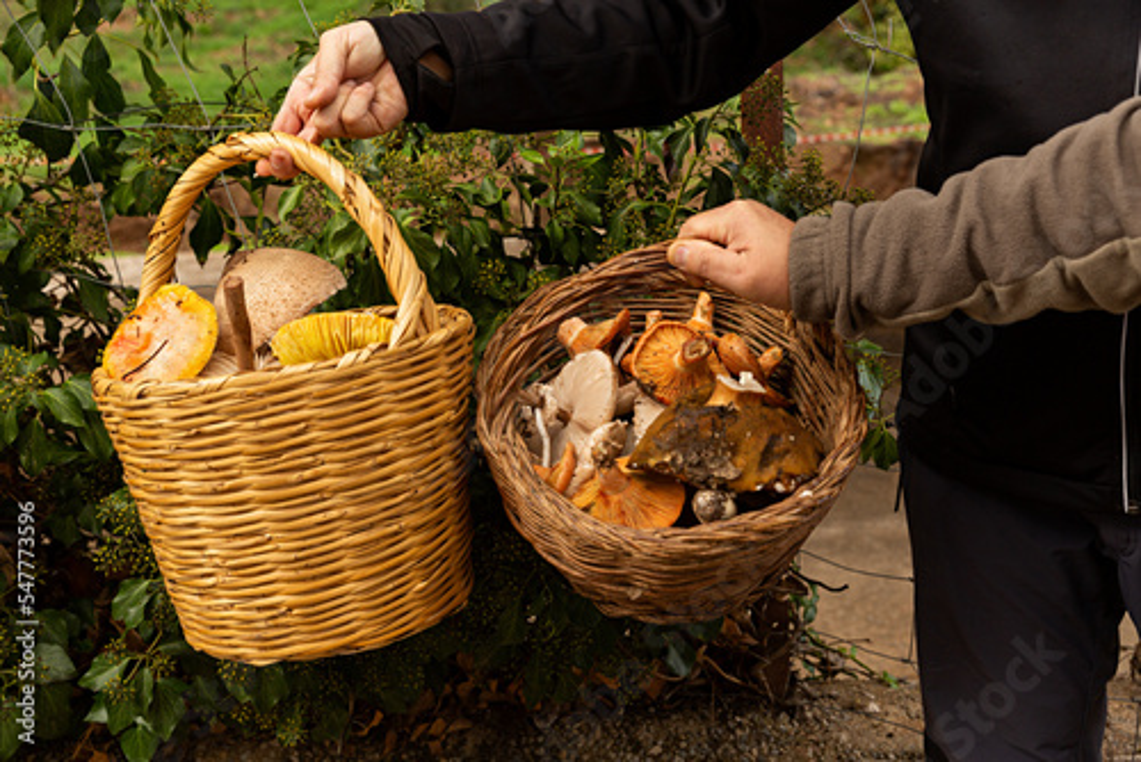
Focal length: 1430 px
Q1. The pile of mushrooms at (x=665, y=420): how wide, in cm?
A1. 21.0 cm, roughly.

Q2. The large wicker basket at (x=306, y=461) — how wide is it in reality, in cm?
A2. About 22.5 cm.

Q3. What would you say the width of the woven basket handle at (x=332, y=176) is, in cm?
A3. It measures about 17.4 cm.

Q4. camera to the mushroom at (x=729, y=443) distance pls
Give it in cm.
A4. Around 95.2 cm.

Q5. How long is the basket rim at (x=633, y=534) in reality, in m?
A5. I'd put the basket rim at (x=633, y=534) at 0.248 m.

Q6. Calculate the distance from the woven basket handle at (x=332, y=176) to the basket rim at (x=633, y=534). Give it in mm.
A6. Roughly 306 mm in a straight line.

